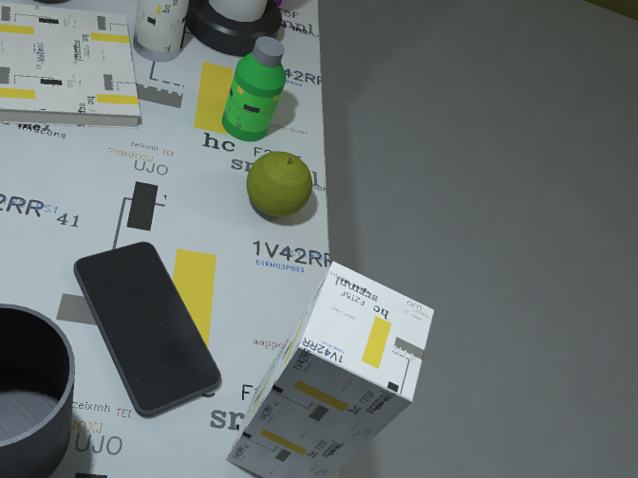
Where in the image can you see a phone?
(146, 327)

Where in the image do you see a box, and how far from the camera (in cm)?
(334,378), 35.2 cm

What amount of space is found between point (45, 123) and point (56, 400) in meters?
0.293

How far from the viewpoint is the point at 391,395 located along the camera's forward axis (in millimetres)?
346

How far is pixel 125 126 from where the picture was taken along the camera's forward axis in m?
0.649

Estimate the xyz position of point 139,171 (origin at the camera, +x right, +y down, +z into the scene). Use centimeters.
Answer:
(-17.9, -6.8, 62.1)

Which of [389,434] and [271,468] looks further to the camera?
[389,434]

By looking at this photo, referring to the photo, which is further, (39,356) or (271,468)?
(271,468)

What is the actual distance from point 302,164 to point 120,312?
0.225 metres

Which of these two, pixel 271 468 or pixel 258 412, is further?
pixel 271 468

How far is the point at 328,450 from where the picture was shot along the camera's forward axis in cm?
41.6

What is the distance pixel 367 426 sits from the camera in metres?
0.377

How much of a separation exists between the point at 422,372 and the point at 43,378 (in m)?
1.133

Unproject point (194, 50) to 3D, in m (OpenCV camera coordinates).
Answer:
(-0.151, -0.229, 0.760)

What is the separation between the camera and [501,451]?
55.91 inches

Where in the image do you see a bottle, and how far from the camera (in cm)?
[255,91], 64.2 cm

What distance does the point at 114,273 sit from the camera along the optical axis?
53.5 centimetres

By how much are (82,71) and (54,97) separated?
0.050 m

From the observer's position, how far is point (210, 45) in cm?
76.6

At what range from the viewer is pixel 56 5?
2.394 feet
